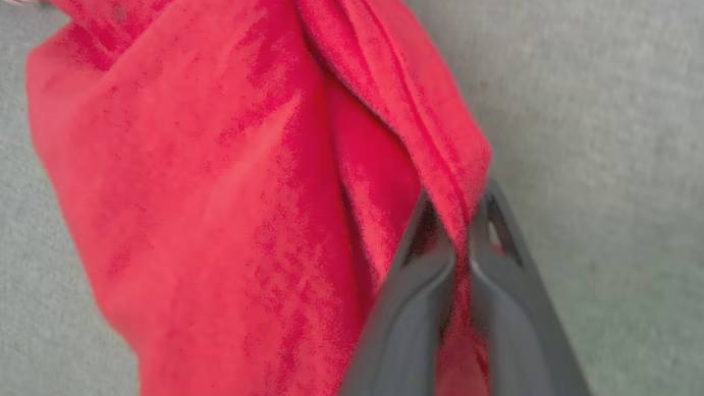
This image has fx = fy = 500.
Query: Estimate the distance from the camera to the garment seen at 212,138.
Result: about 15.5 centimeters
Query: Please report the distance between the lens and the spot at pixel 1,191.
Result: about 22.5 centimeters
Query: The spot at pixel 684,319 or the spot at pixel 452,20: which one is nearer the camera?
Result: the spot at pixel 684,319
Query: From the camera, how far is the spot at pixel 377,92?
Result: about 13.7 centimeters
